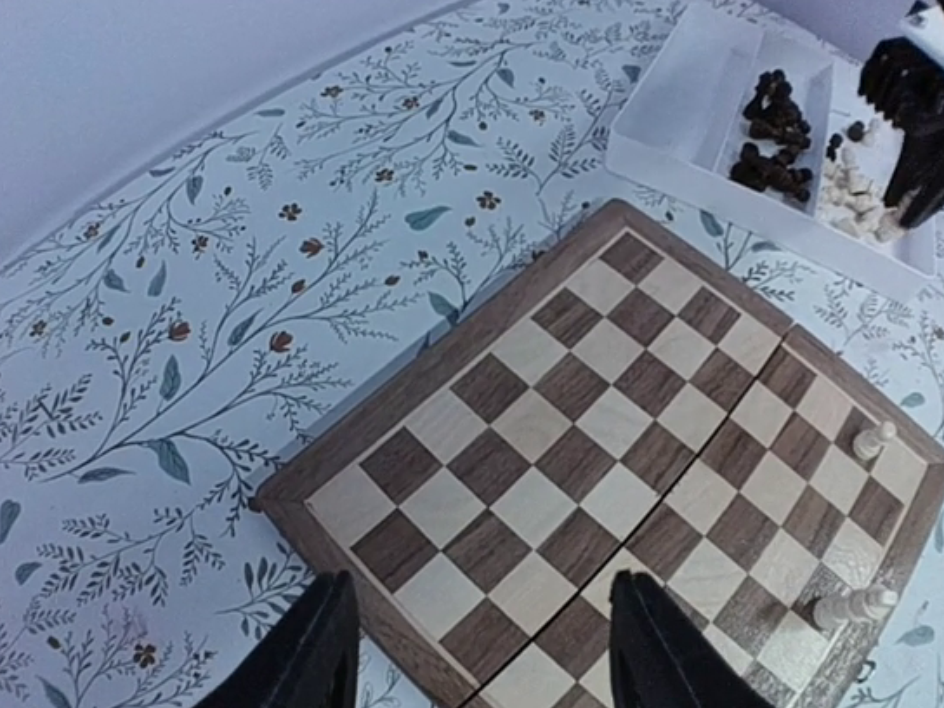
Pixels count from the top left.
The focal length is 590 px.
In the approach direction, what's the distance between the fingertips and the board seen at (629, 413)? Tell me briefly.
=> Around 17.9 centimeters forward.
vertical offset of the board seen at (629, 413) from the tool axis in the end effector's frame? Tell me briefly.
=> It's 9.2 centimeters down in the gripper's frame.
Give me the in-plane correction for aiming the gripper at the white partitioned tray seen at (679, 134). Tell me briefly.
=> Approximately 16.0 centimeters right and 1.4 centimeters up.
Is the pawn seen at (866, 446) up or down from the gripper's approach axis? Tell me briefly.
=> You'd move down.
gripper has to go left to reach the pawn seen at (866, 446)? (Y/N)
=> N
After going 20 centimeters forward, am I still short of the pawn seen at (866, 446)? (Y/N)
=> N
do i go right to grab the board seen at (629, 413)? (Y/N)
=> Y
